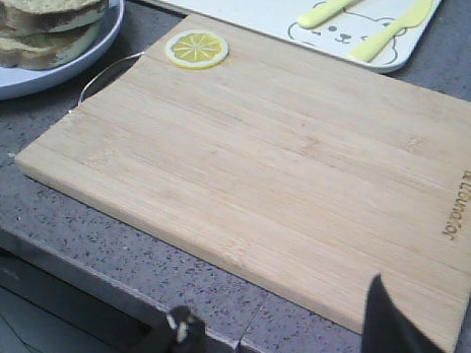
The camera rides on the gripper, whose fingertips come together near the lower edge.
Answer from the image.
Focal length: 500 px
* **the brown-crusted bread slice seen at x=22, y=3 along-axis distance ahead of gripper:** 36.2 cm
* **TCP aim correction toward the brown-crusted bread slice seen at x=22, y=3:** left: 21.7 cm, then up: 7.9 cm
